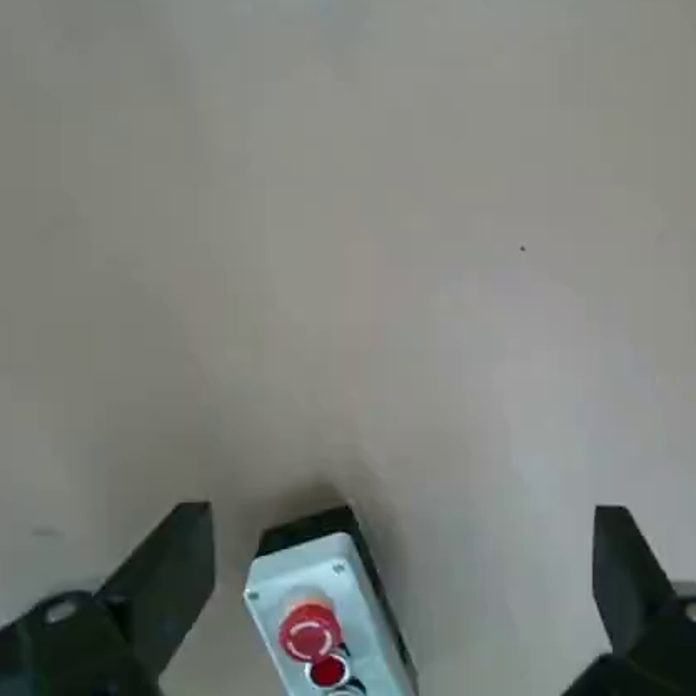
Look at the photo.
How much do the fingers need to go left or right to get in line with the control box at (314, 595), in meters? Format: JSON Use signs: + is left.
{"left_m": 0.077}
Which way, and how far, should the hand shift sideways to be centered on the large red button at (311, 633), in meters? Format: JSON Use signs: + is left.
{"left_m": 0.077}
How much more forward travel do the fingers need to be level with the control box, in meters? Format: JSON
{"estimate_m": 0.237}
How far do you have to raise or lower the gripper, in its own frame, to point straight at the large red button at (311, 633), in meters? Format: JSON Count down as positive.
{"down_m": 0.186}
